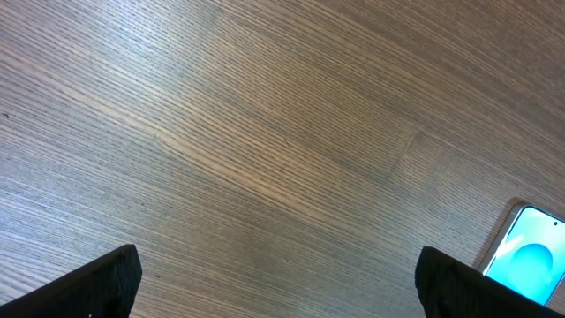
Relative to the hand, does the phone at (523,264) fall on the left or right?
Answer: Right
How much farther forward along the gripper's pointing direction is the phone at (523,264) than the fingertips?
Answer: About 10.6 cm
